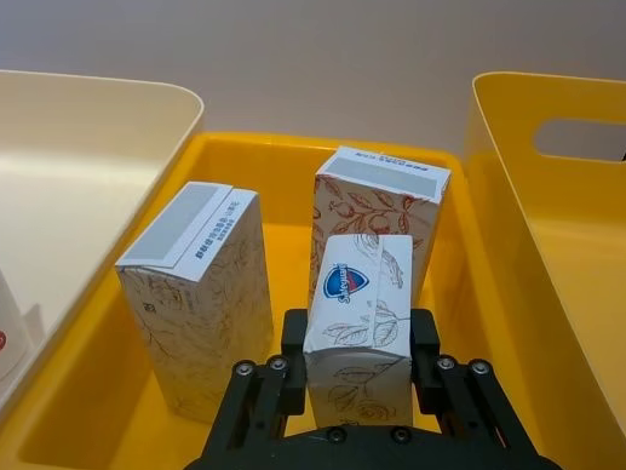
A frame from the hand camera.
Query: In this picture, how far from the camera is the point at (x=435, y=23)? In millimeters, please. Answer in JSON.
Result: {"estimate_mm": 360}
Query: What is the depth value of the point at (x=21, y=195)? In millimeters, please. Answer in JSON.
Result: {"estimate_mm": 385}
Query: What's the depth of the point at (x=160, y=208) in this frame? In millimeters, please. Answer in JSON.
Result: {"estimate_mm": 256}
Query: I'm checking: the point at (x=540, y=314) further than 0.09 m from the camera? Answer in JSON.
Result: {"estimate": true}
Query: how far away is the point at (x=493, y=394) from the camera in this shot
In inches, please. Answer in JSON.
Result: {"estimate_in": 5.5}
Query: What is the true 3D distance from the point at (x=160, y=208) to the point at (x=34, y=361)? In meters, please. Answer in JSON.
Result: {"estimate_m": 0.105}
